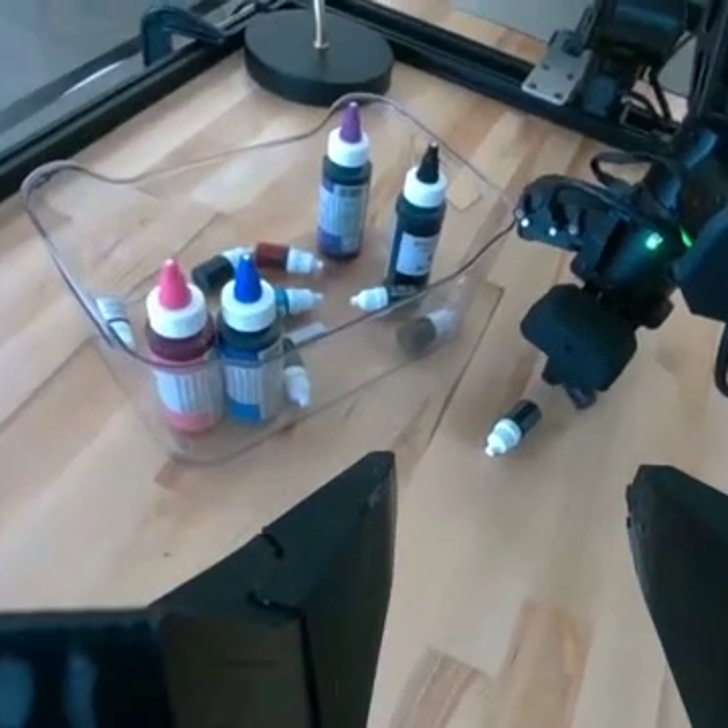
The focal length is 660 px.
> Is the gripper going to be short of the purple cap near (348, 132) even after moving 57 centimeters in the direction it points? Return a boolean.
false
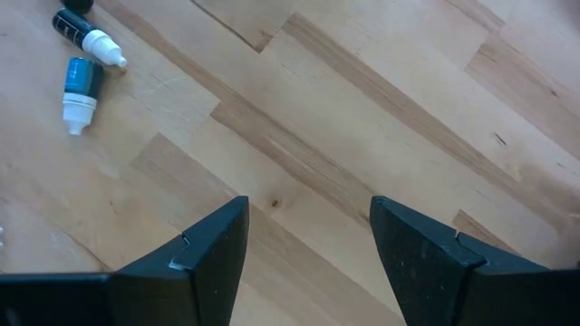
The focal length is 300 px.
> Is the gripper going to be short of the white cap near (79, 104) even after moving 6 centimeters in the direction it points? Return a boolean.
true
